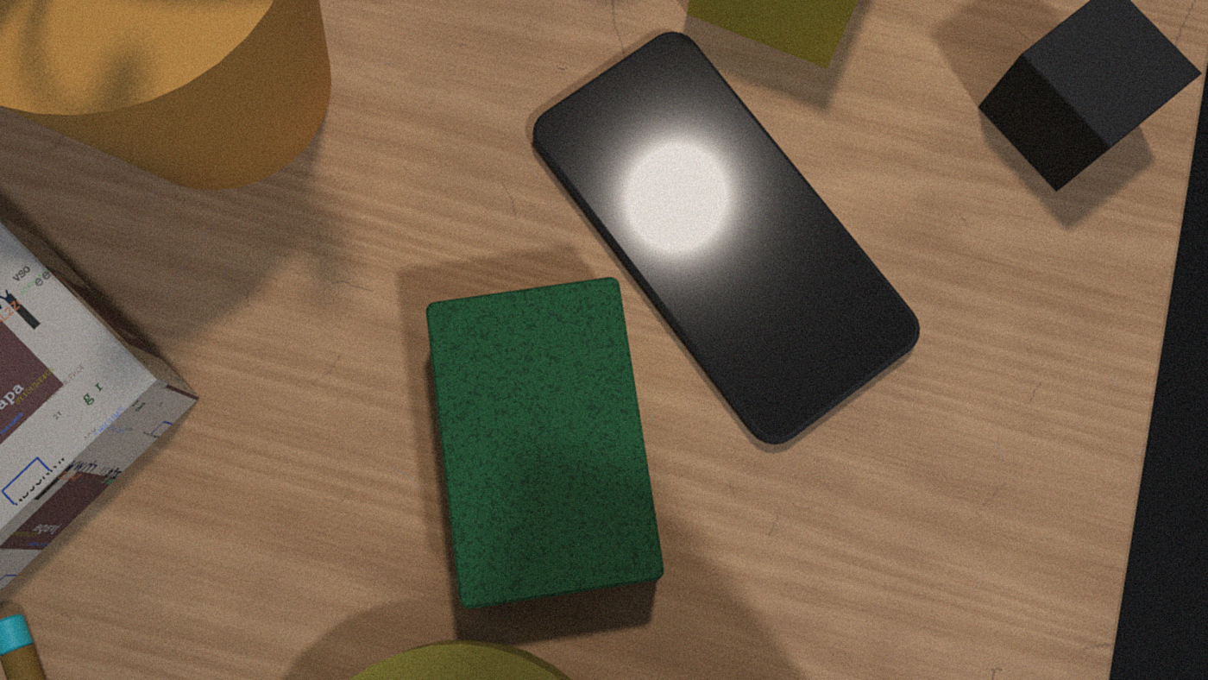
The depth at the point at <258, 75> is 31.0 centimetres.
The depth at the phone near <726, 236> is 37.6 centimetres.
The depth at the sponge near <542, 443> is 33.7 centimetres.
The depth at the cube near <1085, 87> is 35.1 centimetres.
The depth at the point at <116, 116> is 28.7 centimetres.
